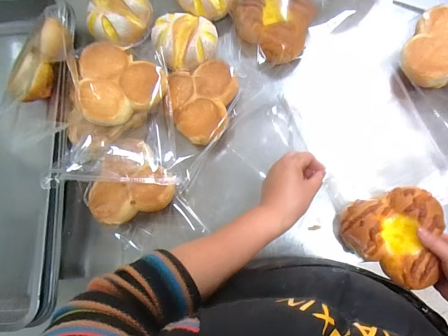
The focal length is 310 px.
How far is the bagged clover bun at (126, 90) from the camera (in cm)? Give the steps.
Endpoints: (75, 85), (166, 85)
Real size ≈ 15.2 cm
Size in the image = 166 − 75 = 91 px
Depth = focal length × real size ÷ size in the image = 310 × 15.2 ÷ 91 = 51.8 cm
